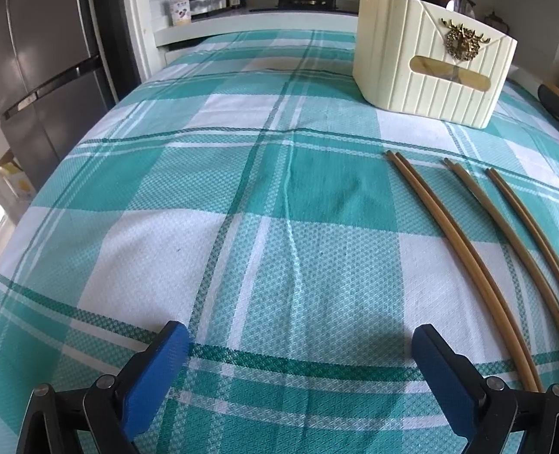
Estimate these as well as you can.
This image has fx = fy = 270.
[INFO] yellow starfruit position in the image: No yellow starfruit visible
[INFO] the cream ribbed holder depth: 7.6 in
